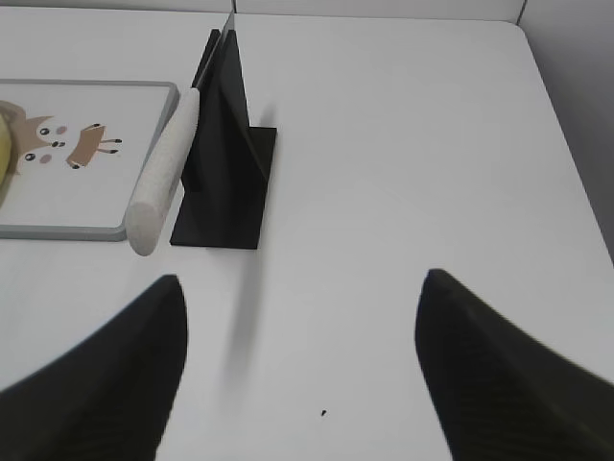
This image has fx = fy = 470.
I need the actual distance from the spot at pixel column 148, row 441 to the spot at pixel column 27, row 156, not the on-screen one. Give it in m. 0.467 m.
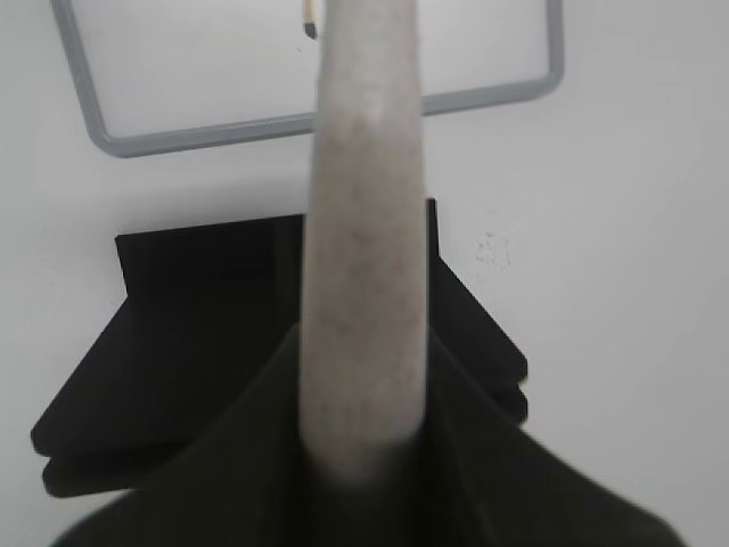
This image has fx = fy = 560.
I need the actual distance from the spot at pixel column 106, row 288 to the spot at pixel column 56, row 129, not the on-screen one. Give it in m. 0.077 m.
